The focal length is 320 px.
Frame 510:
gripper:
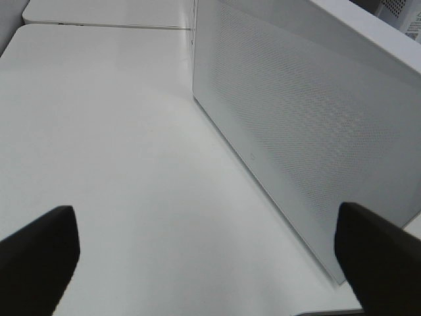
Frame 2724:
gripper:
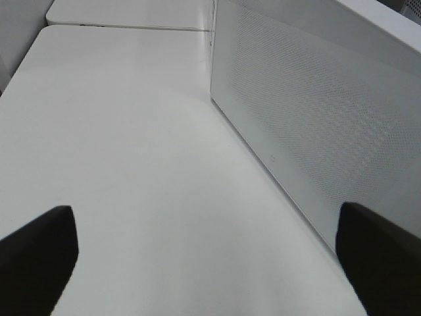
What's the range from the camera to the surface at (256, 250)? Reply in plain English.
It's roughly 36.8 cm from the lens.
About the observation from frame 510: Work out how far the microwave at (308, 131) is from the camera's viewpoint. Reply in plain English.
Close to 31.3 cm.
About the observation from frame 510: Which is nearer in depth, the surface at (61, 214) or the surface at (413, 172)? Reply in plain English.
The surface at (61, 214) is closer.
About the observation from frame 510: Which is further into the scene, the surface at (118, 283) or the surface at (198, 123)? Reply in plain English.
The surface at (198, 123) is the farther one.
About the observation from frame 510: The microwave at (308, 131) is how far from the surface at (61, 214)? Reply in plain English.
I get 25.4 cm.
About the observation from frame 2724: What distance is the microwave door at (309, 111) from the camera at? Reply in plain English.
That's 32.9 cm.
